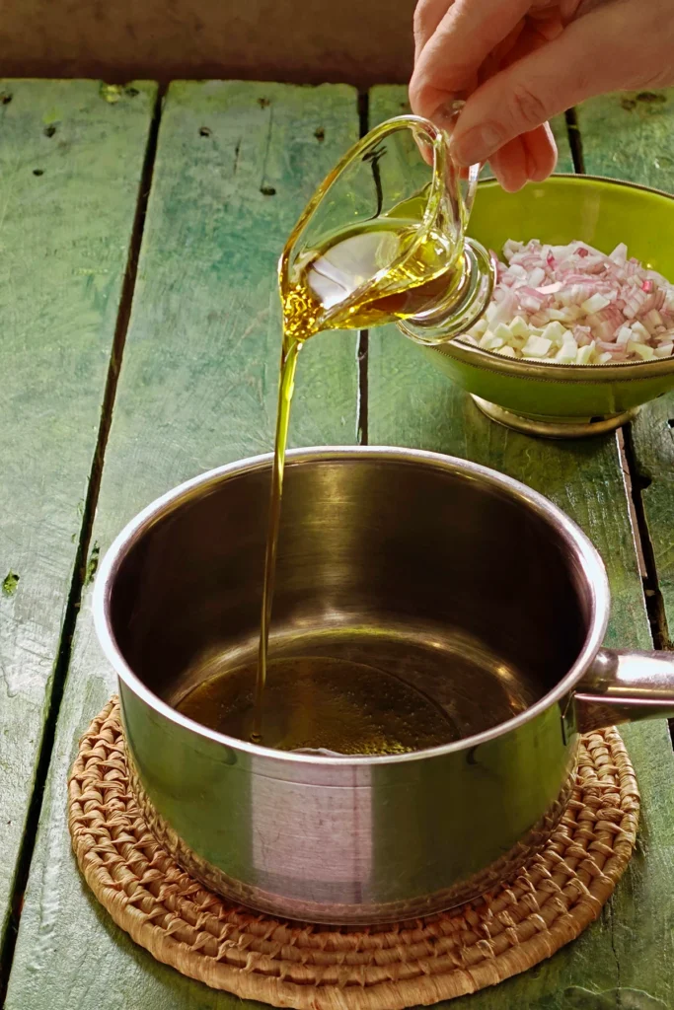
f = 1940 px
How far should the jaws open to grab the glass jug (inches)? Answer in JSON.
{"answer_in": 2.5}
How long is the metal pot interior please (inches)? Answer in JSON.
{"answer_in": 6.3}
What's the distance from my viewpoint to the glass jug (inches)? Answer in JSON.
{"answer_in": 25.1}
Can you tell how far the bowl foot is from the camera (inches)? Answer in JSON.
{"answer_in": 29.9}
